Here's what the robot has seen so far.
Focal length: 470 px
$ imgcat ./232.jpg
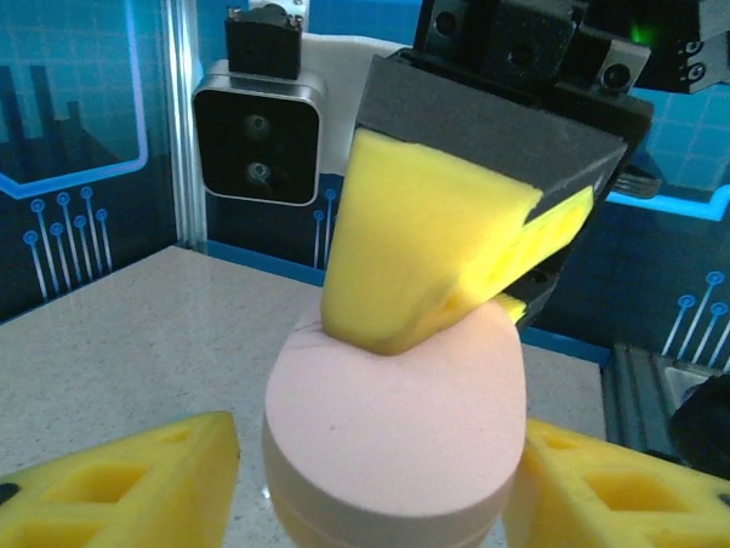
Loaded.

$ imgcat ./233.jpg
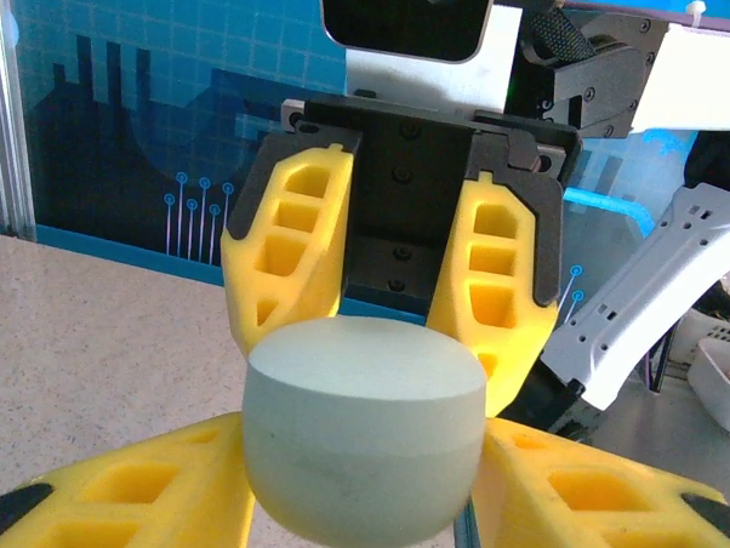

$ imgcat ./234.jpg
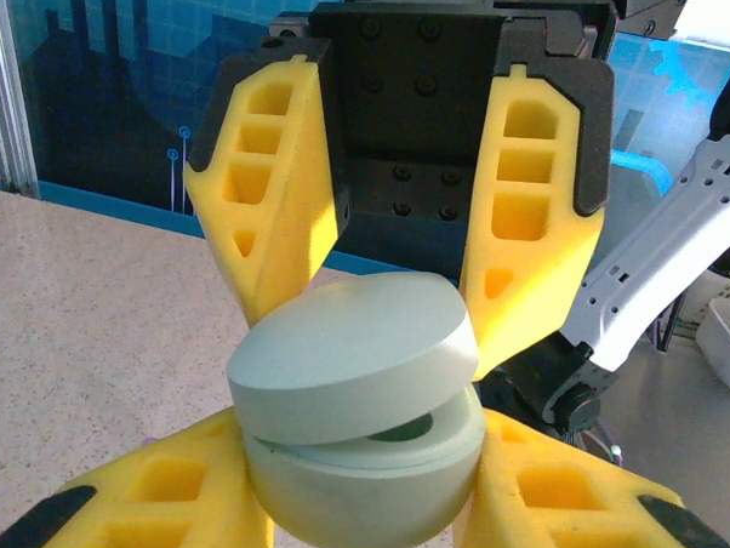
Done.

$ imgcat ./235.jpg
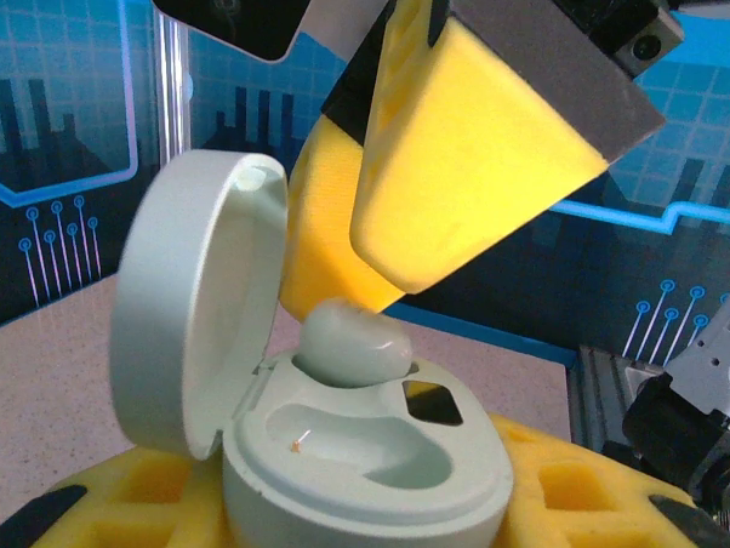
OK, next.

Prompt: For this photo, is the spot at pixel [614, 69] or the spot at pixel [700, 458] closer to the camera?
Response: That's the spot at pixel [614, 69].

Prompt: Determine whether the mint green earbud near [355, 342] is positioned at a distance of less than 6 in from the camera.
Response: Yes

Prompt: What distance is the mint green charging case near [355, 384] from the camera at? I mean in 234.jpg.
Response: It's 2.4 in away.

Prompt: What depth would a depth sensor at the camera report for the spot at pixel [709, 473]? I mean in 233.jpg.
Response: About 22.3 in from the camera.

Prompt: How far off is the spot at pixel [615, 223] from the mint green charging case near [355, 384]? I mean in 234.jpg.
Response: About 28.6 in, straight-line.

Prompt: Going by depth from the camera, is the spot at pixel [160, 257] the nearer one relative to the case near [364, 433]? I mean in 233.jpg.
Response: No

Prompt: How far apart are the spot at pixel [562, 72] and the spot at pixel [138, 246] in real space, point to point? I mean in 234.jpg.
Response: Close to 25.5 in.

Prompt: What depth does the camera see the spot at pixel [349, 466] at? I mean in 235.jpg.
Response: 2.5 in or so.

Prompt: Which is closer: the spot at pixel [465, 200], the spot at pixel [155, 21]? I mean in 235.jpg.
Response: The spot at pixel [465, 200] is nearer the lens.

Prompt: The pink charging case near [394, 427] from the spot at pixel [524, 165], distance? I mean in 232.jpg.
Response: Roughly 1.9 in in a straight line.

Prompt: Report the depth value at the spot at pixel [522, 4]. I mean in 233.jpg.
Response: It's about 4.4 in away.

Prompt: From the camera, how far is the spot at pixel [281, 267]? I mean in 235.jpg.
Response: Roughly 3.9 in from the viewpoint.

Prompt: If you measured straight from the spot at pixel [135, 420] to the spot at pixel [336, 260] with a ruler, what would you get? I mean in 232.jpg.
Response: Straight line: 18.2 in.

